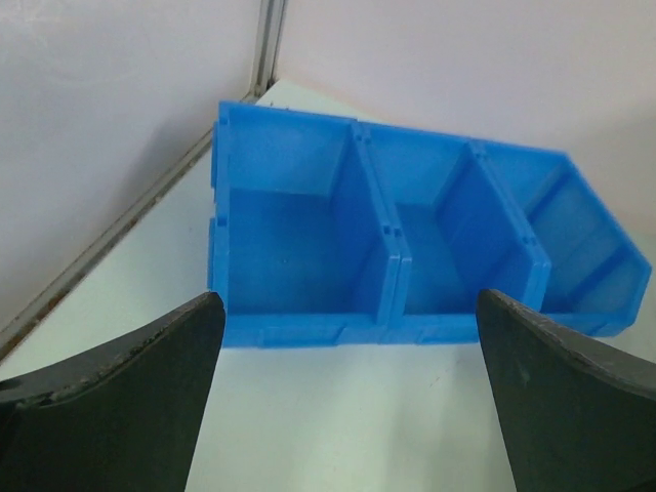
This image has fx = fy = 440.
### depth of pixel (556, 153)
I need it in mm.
586 millimeters

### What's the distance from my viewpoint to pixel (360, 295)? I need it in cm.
44.0 centimeters

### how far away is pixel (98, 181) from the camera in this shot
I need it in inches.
18.4 inches

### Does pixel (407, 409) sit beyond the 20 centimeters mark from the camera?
Yes

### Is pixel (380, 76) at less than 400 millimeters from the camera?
No

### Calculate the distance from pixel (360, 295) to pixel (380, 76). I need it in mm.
434 millimeters

